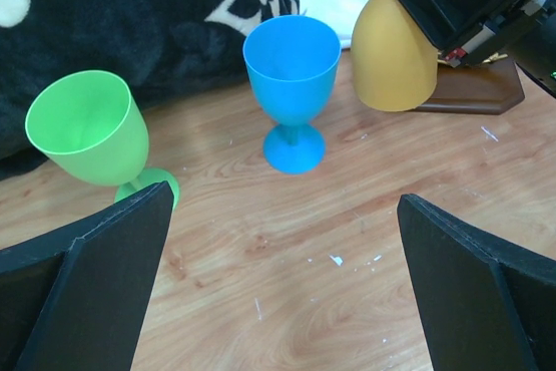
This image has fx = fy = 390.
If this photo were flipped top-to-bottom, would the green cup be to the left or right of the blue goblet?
left

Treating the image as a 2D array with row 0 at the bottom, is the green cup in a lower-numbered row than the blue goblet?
yes

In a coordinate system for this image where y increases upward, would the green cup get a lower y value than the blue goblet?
yes

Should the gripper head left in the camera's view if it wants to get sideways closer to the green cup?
yes

